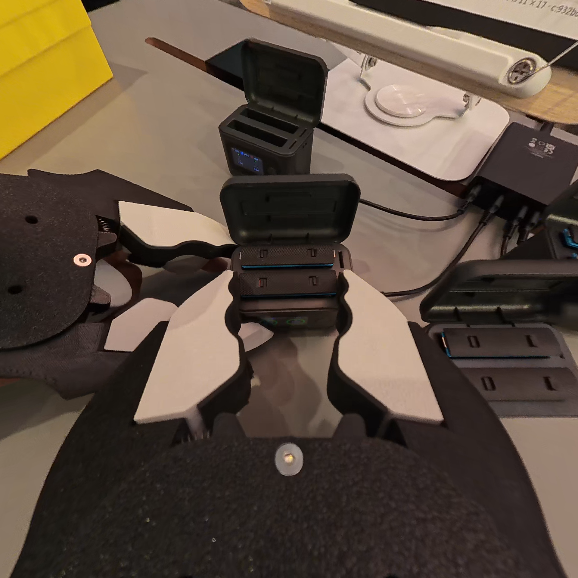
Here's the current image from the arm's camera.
Verify: point x=451, y=190 has smaller depth from the camera than point x=14, y=413.
Answer: No.
Given 0.08 m, is point x=350, y=286 nearer the camera than that?
Answer: No.
How far from point x=451, y=190 is point x=10, y=268?
Answer: 0.325 m.
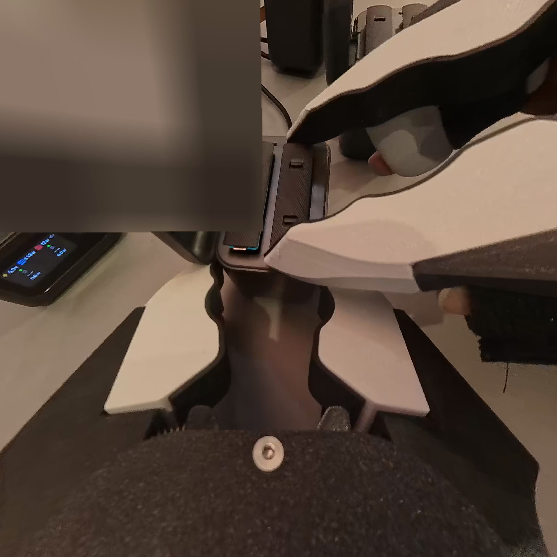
Verify: point x=520, y=389 has smaller depth from the camera than point x=408, y=243.
Answer: No.
Given 0.2 m, is point x=332, y=37 nearer the camera than that?
Answer: Yes.
How far from point x=250, y=367 is point x=408, y=243?
Answer: 0.109 m.
